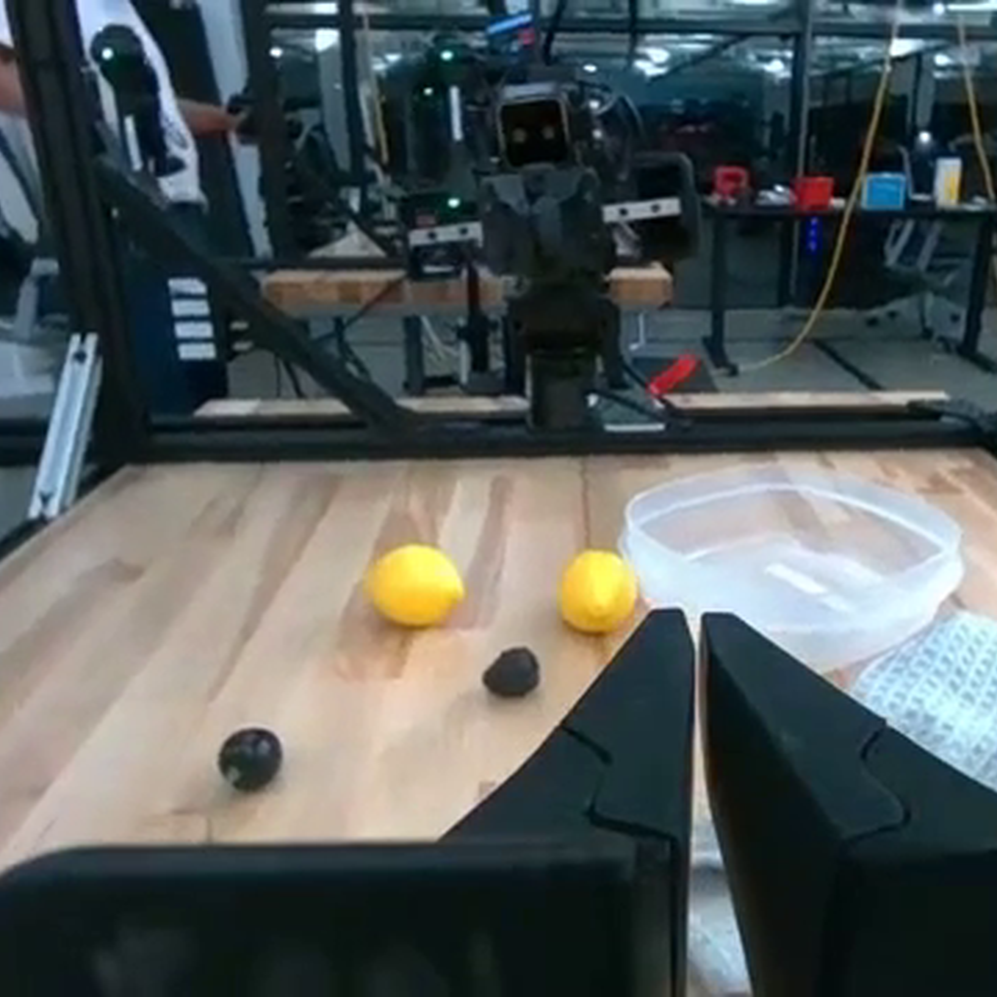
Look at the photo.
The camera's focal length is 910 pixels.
> To find the stalked dark red cherry near (x=250, y=760) in a copy of this photo flipped top-to-bottom, should you look on the left or right?
left
> Scanning upward from the bottom edge of the image, which of the stalked dark red cherry near (x=250, y=760) or the lemon near (x=416, y=580) do you hit last?
the lemon
> If the gripper ignored the item closer to the image's top edge, which of the stalked dark red cherry near (x=250, y=760) or the lemon near (x=416, y=580) would it pick?
the stalked dark red cherry
> If a sideways scanning beam hits the lemon near (x=416, y=580) after the stalked dark red cherry near (x=250, y=760), is it travelling toward the left or right?
right
